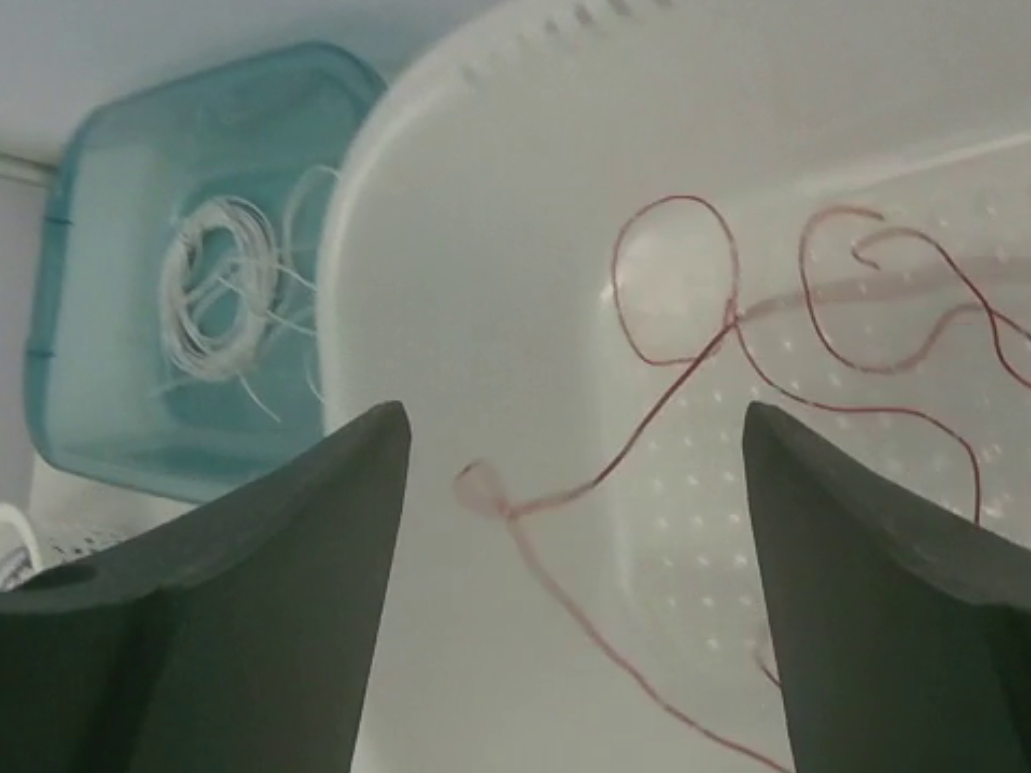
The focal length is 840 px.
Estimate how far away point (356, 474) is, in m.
0.118
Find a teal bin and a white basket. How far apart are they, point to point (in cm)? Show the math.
Teal bin: pixel (104, 237), depth ≈ 62.2 cm
White basket: pixel (532, 237), depth ≈ 36.0 cm
Gap in the image plane ≈ 33.5 cm
Depth gap = 62.2 - 36.0 = 26.2 cm
Distance = √(gap in the image plane² + depth gap²) = √(33.5² + 26.2²) = 42.5 cm
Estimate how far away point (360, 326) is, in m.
0.321
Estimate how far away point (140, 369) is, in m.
0.633
